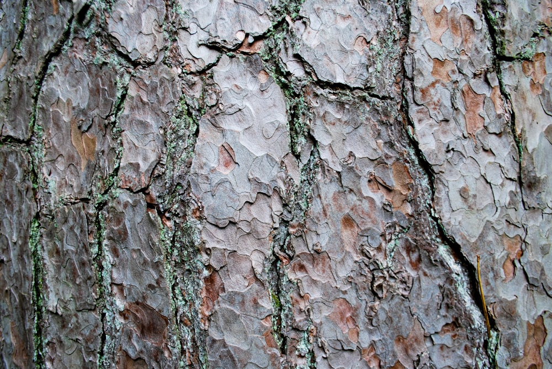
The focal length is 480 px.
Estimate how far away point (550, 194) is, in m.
0.361
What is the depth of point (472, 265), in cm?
34.4
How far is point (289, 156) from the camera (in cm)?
34.4
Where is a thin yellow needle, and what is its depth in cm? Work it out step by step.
Pixel: (483, 299)
Edges: (477, 256), (489, 338)
Size in the image = √((489 - 477)² + (338 - 256)²) = 83 px
Actual size ≈ 6.0 cm
Distance from the camera = focal length × actual size / size in the image = 480 × 6.0 / 83 = 34.7 cm
